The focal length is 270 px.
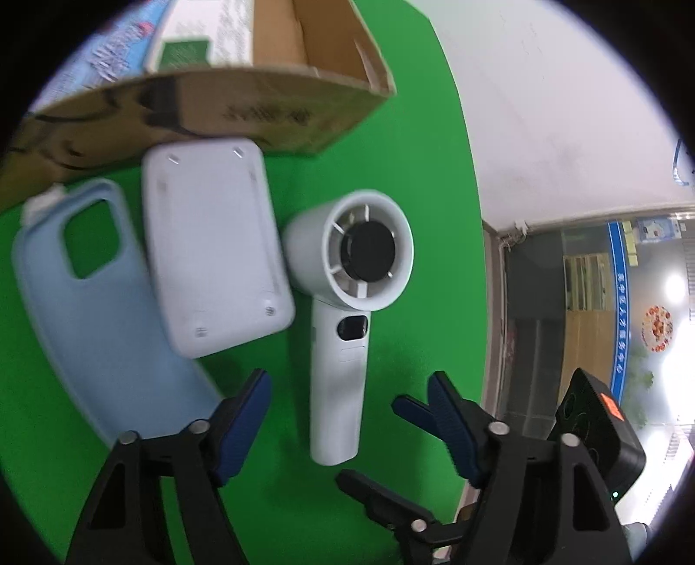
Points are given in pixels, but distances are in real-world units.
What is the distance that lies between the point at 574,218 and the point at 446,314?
7.013 feet

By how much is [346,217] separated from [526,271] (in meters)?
2.353

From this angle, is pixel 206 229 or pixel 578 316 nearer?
pixel 206 229

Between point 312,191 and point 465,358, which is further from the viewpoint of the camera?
point 465,358

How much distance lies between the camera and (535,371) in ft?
6.001

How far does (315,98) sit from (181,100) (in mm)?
64

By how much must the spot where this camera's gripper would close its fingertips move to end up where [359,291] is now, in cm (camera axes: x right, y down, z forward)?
(0.4, -4.0, 0.5)

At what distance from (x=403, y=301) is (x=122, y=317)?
0.204 meters

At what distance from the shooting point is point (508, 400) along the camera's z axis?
79.15 inches

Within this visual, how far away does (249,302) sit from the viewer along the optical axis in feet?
0.416

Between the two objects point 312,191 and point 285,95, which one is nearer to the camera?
point 285,95

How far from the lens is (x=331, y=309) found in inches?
5.89

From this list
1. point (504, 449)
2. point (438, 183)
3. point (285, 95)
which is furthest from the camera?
point (438, 183)

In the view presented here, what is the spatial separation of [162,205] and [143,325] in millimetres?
60

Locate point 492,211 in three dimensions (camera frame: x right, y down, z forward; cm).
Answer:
(103.9, -66.5, 172.4)

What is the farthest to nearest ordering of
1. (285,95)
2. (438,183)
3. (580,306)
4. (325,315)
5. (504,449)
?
(580,306)
(438,183)
(325,315)
(285,95)
(504,449)

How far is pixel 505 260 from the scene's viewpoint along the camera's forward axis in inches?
82.49

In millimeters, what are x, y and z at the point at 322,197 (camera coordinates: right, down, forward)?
(-21, -74, 180)

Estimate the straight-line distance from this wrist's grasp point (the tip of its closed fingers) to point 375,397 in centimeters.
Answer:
8.9

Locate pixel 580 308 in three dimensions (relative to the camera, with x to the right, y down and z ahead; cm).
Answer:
(178.1, 5.2, 153.0)

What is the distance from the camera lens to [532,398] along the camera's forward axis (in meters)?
1.813

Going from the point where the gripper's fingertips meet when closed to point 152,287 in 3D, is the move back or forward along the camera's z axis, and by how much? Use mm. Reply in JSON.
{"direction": "back", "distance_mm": 21}

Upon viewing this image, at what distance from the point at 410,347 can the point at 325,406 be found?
10.5 centimetres

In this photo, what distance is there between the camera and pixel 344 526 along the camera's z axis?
0.610 ft

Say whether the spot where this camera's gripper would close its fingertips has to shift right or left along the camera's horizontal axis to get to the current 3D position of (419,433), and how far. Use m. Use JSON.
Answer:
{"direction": "right", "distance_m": 0.068}

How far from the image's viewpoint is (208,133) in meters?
0.105

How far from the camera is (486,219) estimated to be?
6.171 ft
